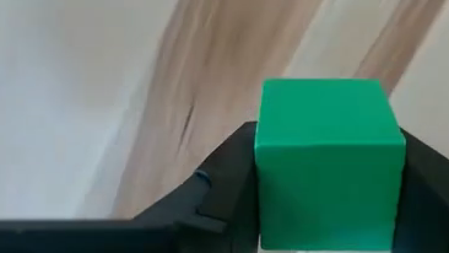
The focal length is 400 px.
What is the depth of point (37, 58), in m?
0.13
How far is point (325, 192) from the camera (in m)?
0.09
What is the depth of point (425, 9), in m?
0.15
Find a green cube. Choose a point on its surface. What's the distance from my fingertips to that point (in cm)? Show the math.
Where the fingertips would meet: pixel (320, 144), depth ~ 11.0 cm
Green cube: pixel (331, 144), depth ~ 8.2 cm
Ahead = object depth - fingertip depth = 8.2 - 11.0 = -2.8 cm
Right of the fingertips ~ 0.0 cm
Down from the fingertips ~ -0.5 cm
Distance = sqrt(ahead**2 + right**2 + down**2) = sqrt((-2.8)**2 + 0.0**2 + (-0.5)**2) = 2.8 cm
